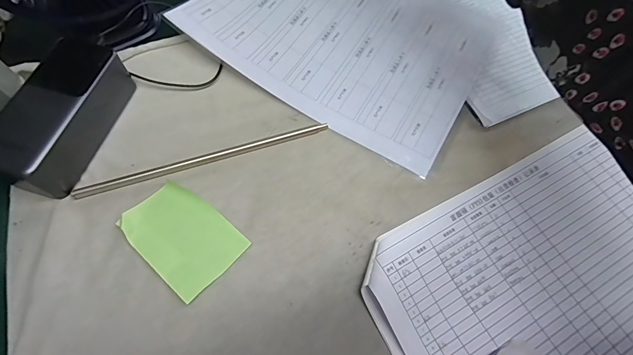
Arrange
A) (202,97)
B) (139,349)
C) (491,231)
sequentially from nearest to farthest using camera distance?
1. (139,349)
2. (491,231)
3. (202,97)

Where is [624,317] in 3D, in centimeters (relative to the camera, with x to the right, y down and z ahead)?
(24.4, 11.1, 27.5)

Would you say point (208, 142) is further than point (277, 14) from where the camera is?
No

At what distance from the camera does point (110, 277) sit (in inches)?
10.57

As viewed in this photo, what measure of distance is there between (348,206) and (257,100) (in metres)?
0.14

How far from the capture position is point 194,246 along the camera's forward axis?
27.8 cm

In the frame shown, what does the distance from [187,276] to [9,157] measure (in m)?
0.15

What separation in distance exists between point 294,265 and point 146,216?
127mm

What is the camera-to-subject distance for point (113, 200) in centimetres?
29.0

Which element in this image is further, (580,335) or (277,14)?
(277,14)

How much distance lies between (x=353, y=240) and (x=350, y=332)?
7.1 centimetres

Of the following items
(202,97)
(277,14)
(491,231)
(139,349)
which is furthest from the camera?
(277,14)

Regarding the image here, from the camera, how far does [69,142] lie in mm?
290

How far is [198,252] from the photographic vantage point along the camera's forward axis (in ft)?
0.91

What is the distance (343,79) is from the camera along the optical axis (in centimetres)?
36.0

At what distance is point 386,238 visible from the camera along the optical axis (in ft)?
0.94

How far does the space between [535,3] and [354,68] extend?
6.57 inches

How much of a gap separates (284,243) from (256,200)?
0.04 meters

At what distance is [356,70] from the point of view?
364 millimetres

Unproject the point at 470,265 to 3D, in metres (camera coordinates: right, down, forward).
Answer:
(0.126, 0.072, 0.285)

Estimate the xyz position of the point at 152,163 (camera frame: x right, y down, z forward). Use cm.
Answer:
(-14.5, -1.2, 30.8)

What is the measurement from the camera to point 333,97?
0.35 meters

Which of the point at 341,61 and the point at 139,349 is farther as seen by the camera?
the point at 341,61
